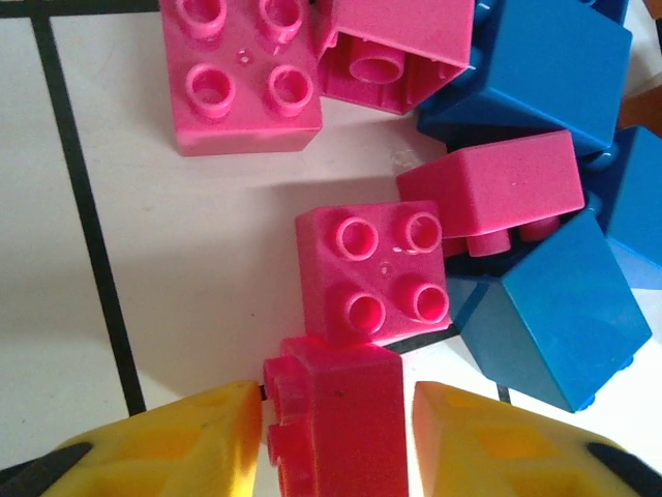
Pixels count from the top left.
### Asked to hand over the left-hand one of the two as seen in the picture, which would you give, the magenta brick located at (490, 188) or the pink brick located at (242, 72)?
the pink brick

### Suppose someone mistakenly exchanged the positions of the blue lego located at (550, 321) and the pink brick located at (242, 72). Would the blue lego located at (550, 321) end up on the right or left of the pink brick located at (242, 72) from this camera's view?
left

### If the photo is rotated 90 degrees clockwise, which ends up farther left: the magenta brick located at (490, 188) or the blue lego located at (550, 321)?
the blue lego

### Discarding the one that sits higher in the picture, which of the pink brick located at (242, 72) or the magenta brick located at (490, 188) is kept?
the magenta brick

